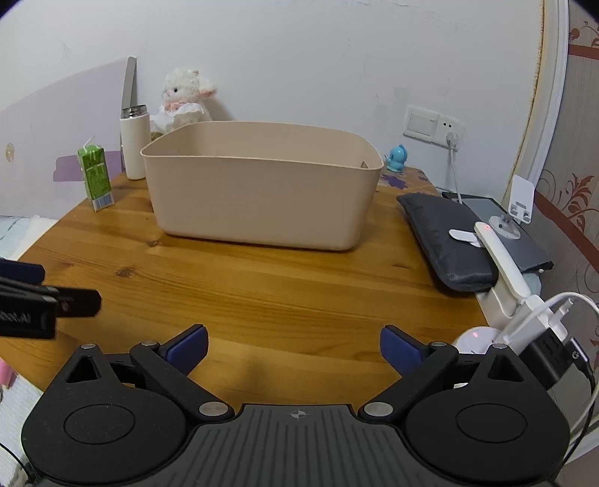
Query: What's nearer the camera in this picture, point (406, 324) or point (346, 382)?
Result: point (346, 382)
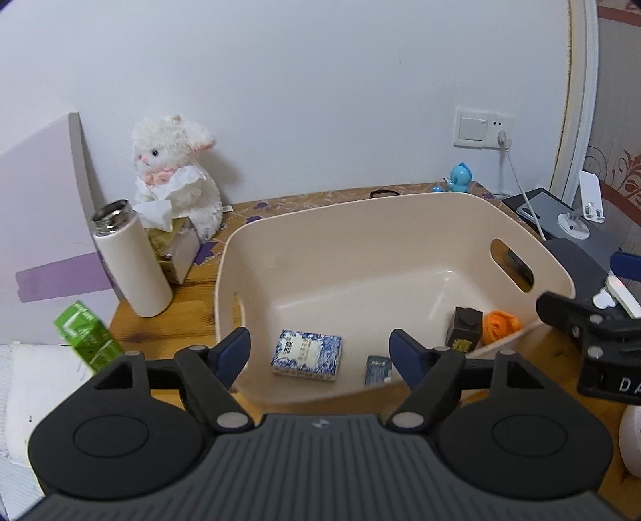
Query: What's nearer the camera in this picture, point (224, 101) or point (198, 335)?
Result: point (198, 335)
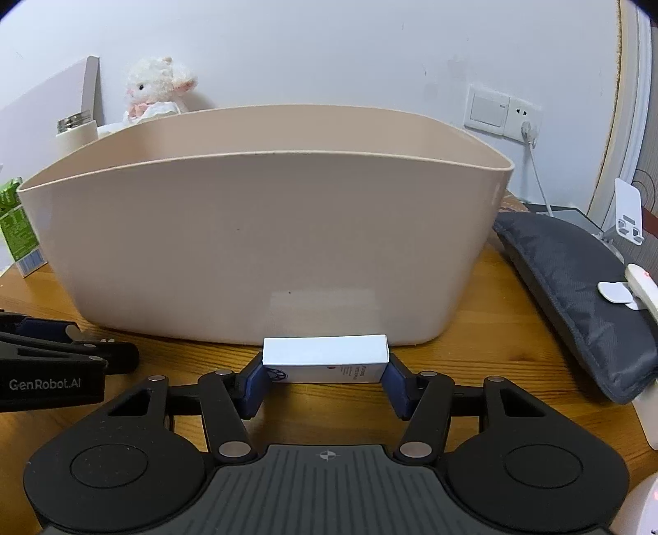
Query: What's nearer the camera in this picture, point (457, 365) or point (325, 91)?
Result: point (457, 365)
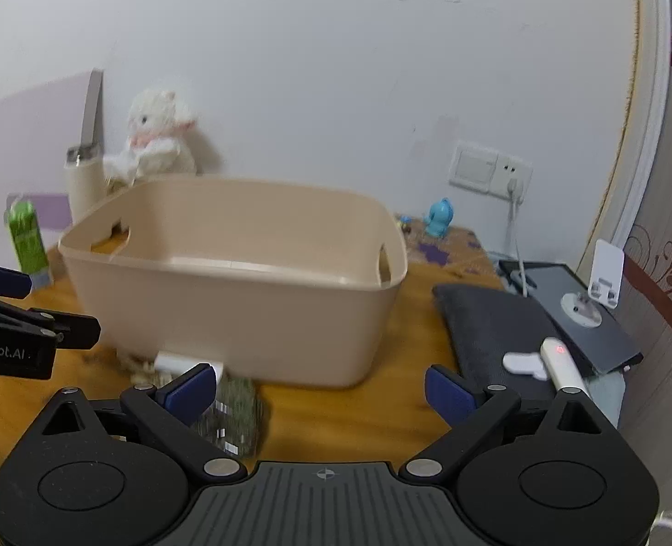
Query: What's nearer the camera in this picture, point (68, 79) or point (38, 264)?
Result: point (38, 264)
